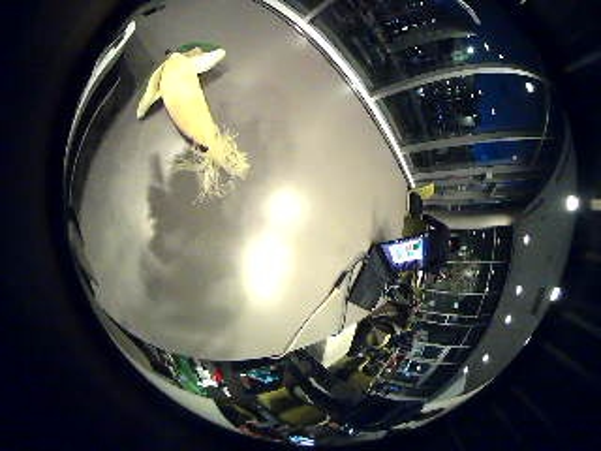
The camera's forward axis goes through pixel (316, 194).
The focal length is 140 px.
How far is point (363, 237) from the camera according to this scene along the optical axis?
1.660ft

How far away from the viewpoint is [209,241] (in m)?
0.182

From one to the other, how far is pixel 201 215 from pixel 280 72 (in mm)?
359

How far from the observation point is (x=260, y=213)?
25.0 centimetres

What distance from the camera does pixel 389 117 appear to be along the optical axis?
1958 mm

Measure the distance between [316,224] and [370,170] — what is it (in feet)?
1.181

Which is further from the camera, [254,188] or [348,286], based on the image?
[348,286]

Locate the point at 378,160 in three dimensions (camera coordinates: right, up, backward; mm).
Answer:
(286, 133, -632)

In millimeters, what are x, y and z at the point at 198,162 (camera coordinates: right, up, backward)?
(-185, 40, -172)

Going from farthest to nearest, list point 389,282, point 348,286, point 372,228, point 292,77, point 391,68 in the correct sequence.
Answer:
point 391,68
point 389,282
point 372,228
point 348,286
point 292,77

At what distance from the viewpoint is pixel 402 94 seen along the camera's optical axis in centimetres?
229.0

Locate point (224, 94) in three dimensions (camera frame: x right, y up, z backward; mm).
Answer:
(-175, 174, -198)

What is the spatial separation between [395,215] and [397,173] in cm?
27.0

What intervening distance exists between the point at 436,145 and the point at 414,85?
1.283m

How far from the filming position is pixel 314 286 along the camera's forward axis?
328 millimetres

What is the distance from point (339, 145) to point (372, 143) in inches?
10.36

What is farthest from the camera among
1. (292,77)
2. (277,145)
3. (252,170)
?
(292,77)

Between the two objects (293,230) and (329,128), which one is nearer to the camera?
(293,230)

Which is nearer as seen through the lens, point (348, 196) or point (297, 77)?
point (297, 77)

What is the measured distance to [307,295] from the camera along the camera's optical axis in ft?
1.010

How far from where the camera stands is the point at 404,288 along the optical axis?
4.110 feet

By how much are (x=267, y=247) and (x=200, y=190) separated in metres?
0.160

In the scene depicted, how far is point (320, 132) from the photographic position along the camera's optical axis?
37.1 centimetres
